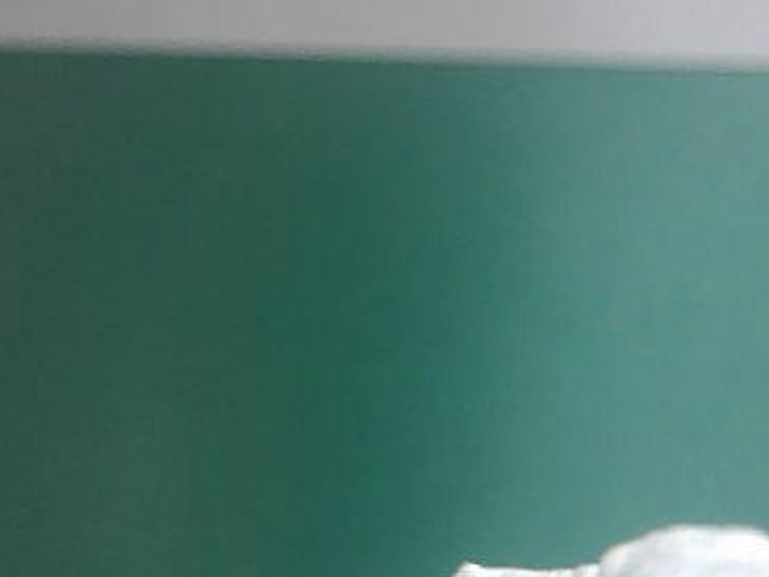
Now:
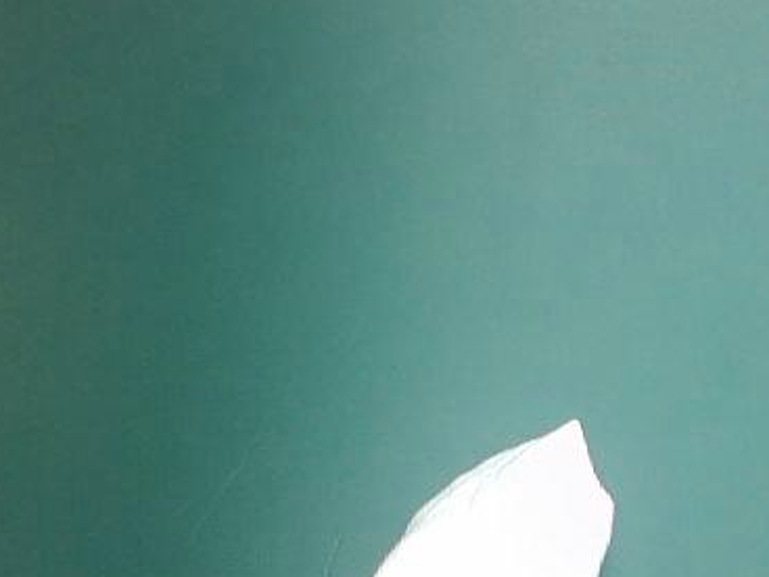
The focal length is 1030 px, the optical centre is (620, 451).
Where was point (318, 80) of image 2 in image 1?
[552, 308]
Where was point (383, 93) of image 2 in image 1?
[594, 314]
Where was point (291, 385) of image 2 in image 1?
[538, 502]
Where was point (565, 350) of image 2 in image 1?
[722, 475]
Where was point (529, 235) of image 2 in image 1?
[694, 400]
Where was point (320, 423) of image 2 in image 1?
[558, 526]
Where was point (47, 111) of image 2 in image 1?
[380, 335]
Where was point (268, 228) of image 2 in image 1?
[521, 402]
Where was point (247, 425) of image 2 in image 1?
[510, 528]
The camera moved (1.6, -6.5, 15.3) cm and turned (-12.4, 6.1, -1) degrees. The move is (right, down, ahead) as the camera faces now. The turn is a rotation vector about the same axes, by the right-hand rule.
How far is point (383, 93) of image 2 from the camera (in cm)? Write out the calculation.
Same point in image 1: (594, 314)
Lens distortion: small
Without the rotation = (594, 314) rotated by (12.4, -6.1, 1) degrees = (483, 73)
Parallax in x = 483 − 383 = 100 px
Pixels from centre = 483 − 620 = -137 px
Depth = (focal length × move right − pixels from centre × move ahead) ÷ parallax = (1030 × 1.6 − (-137) × 15.3) ÷ 100 = (1648 − (-2096.1)) ÷ 100 = 3744.1 ÷ 100 = 37.4 cm
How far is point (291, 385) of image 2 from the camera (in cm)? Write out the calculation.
Same point in image 1: (538, 502)
Lens distortion: small
Without the rotation = (538, 502) rotated by (12.4, -6.1, 1) degrees = (425, 274)
Parallax in x = 425 − 291 = 134 px
Pixels from centre = 425 − 620 = -195 px
Depth = (focal length × move right − pixels from centre × move ahead) ÷ parallax = (1030 × 1.6 − (-195) × 15.3) ÷ 134 = (1648 − (-2983.5)) ÷ 134 = 4631.5 ÷ 134 = 34.6 cm
